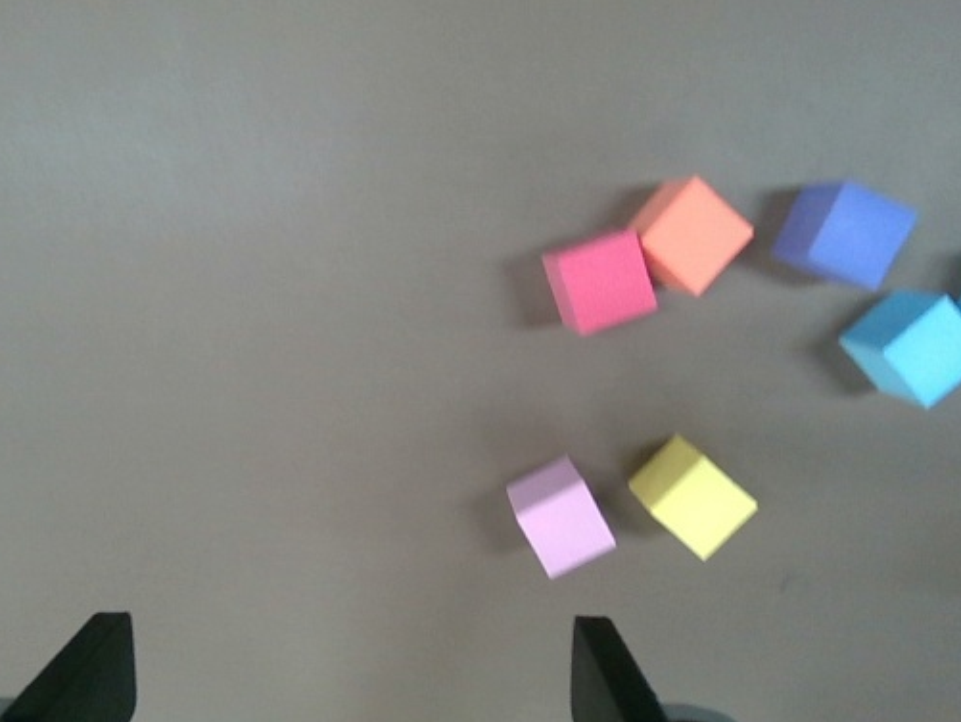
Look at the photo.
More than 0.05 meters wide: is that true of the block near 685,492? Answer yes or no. Yes.
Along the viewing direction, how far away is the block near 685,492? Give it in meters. 0.580 meters.
